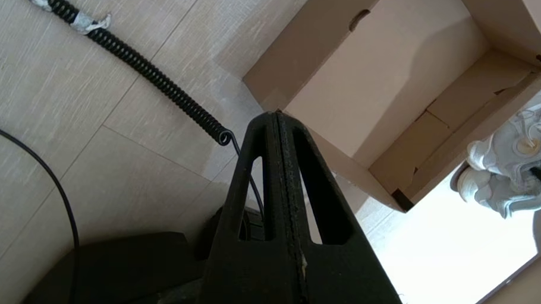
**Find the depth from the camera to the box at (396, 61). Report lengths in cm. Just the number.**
63.6

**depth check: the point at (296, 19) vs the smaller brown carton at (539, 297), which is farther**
smaller brown carton at (539, 297)

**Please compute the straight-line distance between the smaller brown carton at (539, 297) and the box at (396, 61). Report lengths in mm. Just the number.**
941

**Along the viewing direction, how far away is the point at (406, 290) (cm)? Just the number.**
108.2

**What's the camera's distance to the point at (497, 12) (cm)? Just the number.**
57.3

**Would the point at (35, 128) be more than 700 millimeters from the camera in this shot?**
no

